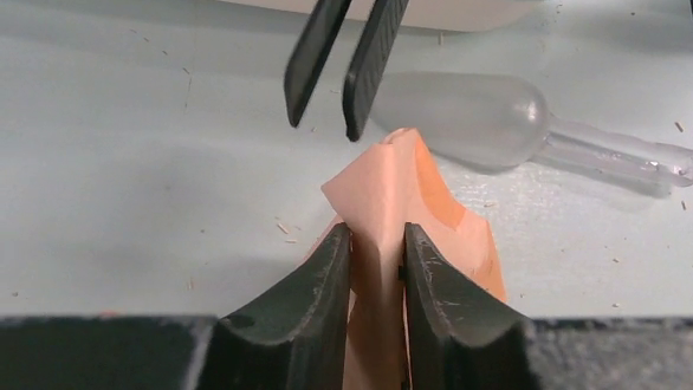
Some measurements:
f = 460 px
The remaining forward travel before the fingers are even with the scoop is 137 mm.
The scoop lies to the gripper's right.
